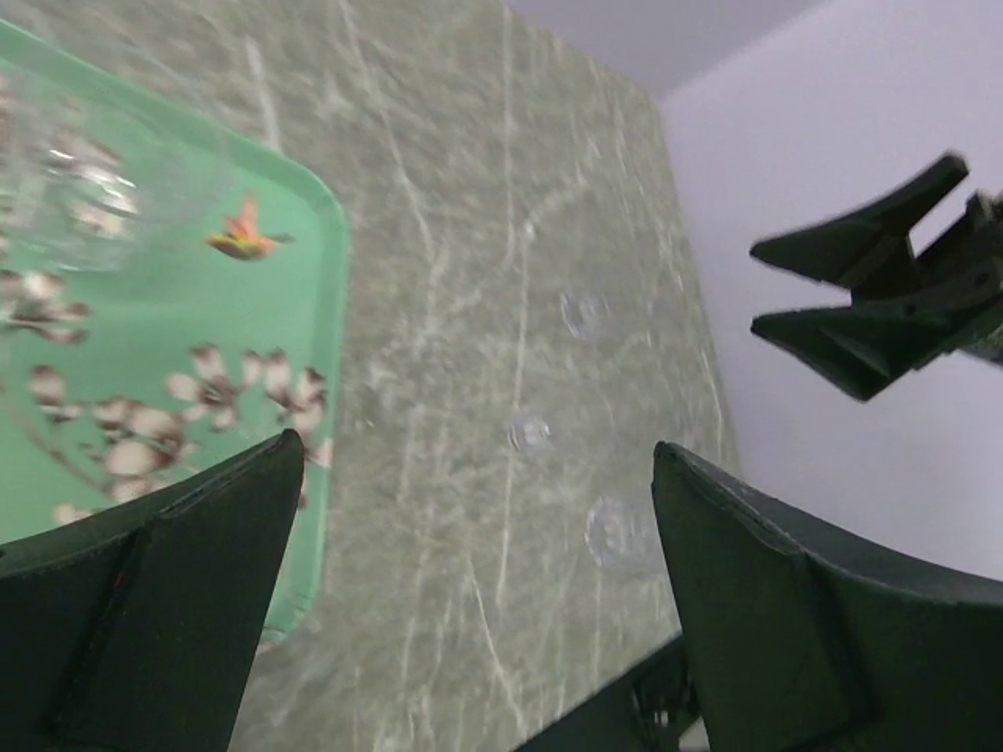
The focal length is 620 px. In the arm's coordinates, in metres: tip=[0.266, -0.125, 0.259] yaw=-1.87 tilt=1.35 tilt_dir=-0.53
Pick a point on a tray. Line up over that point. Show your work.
Tray: pixel (159, 367)
Going straight down, the gripper lands at: (149, 533)
Offset right in the image ≈ -0.014 m
Offset up in the image ≈ 0.088 m
Image right, in the arm's axes = (cos(yaw), sin(yaw)) = (cos(-1.87), sin(-1.87)) = (-0.295, -0.956)
Image up, in the arm's axes = (-sin(yaw), cos(yaw)) = (0.956, -0.295)
Move = offset right × image right + offset up × image up = -0.014 × (-0.295, -0.956) + 0.088 × (0.956, -0.295) = (0.088, -0.013) m
Target = tip + move = (0.266, -0.125) + (0.088, -0.013) = (0.354, -0.138) m
Distance to move = √(0.088² + (-0.013)²) = 0.089 m
Already lined up (within 0.02 m)? 0.089 ≥ 0.02, so no
